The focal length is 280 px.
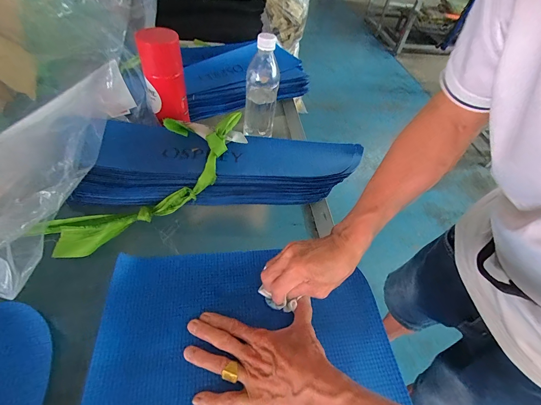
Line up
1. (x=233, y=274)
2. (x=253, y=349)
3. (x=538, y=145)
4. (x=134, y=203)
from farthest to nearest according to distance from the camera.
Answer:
1. (x=134, y=203)
2. (x=233, y=274)
3. (x=253, y=349)
4. (x=538, y=145)

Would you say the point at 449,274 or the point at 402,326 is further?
the point at 402,326

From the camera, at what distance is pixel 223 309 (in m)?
0.369

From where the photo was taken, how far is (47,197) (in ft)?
1.018

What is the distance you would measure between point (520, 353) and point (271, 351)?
14.04 inches

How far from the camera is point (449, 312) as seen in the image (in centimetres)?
50.8

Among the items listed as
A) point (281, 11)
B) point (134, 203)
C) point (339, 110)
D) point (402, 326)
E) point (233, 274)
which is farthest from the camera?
point (339, 110)

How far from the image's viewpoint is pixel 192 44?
2.550 ft

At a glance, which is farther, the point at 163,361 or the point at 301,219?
the point at 301,219

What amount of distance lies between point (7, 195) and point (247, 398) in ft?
1.152

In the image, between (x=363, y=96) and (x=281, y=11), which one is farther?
(x=363, y=96)

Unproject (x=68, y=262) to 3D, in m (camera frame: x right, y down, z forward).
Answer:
(-0.278, 0.082, 0.381)

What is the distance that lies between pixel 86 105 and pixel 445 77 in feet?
1.665

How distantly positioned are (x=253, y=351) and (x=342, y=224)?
0.621ft

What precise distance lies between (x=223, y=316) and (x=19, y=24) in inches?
28.51

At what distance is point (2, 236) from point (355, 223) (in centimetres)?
37.8

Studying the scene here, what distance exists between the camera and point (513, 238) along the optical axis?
0.278 metres

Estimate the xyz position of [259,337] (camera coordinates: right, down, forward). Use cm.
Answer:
(-1.3, 15.9, 32.5)

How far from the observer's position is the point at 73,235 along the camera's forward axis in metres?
0.401

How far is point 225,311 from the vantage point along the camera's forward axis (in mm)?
366

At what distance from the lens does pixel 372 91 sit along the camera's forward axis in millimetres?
2014

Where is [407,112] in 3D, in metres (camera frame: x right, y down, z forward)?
(1.018, -0.668, 2.043)

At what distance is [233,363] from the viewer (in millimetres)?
312
